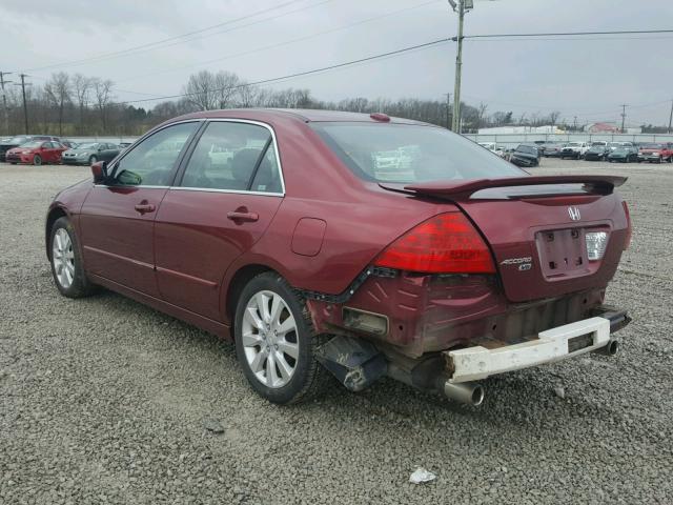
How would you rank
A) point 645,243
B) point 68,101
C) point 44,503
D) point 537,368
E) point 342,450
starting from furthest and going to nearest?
point 68,101, point 645,243, point 537,368, point 342,450, point 44,503

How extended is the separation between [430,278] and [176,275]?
197 centimetres

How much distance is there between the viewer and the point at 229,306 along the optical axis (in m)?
3.56

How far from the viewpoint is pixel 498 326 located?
9.13ft

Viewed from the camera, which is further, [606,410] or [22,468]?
[606,410]

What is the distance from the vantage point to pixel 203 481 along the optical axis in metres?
2.59

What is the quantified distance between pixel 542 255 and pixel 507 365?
0.57 meters

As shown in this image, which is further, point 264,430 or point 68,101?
point 68,101

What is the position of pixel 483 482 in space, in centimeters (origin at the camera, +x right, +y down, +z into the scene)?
(65, 102, 262)

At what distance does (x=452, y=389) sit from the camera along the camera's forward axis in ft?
8.60

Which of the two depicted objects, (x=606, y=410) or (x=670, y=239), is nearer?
(x=606, y=410)

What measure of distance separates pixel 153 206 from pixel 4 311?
188 cm

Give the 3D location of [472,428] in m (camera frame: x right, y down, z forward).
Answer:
(0.71, 0.92, 3.10)

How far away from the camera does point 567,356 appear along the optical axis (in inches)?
110

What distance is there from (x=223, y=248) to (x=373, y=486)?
158cm

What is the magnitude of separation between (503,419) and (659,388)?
112 cm

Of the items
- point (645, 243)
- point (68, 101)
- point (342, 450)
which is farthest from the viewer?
point (68, 101)

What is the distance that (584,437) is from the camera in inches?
119

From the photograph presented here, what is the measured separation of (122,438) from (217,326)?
0.93 m

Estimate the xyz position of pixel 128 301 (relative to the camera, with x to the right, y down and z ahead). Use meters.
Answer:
(-1.85, 0.44, 5.25)

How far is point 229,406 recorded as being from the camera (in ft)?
10.8

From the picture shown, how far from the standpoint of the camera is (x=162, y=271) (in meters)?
3.98

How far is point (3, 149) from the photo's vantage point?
107 feet
